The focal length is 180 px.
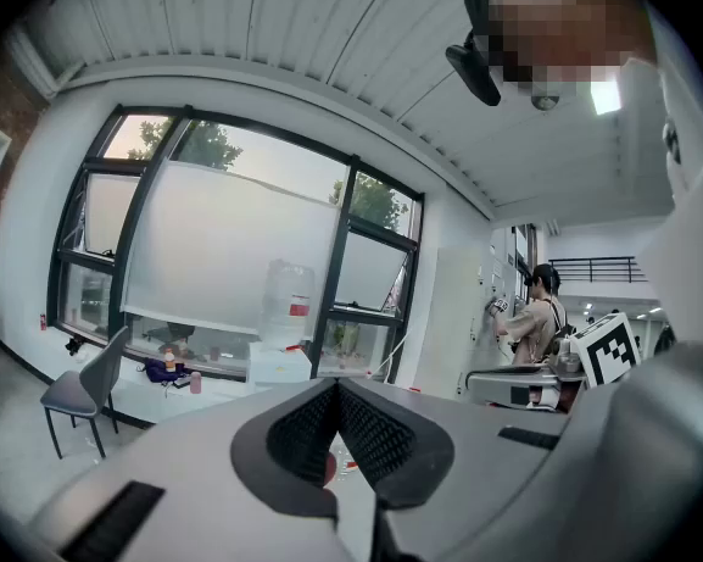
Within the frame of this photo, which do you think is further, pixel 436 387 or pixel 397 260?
pixel 397 260

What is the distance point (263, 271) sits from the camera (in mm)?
1373

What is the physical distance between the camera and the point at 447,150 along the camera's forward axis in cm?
174.1

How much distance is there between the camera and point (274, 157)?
1.423 m

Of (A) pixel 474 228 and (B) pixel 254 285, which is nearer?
(B) pixel 254 285

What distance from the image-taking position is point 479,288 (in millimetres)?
1381

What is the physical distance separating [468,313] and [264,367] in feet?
4.973

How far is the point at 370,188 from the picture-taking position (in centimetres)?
189.4

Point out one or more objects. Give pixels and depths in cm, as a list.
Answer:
- dispenser (279,362): 77.5 cm

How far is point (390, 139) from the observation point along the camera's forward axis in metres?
1.565

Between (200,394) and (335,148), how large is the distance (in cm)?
239.6

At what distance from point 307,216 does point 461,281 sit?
147.3cm

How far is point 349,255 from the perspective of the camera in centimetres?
178.2

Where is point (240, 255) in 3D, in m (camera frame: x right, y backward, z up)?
(-0.859, -1.293, 0.205)

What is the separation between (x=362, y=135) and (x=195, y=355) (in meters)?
2.397

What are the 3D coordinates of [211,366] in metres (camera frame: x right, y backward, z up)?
(-1.110, -1.159, -0.676)

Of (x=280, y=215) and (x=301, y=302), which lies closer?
(x=301, y=302)

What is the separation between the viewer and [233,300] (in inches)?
49.67
